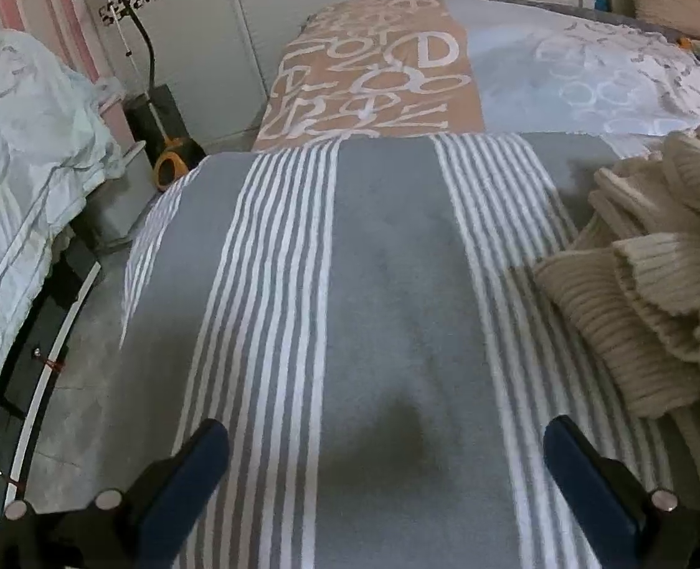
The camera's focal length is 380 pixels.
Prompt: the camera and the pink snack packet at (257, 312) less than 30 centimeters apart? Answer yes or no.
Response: Not found

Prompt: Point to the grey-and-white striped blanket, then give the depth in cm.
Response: (377, 333), 21 centimeters

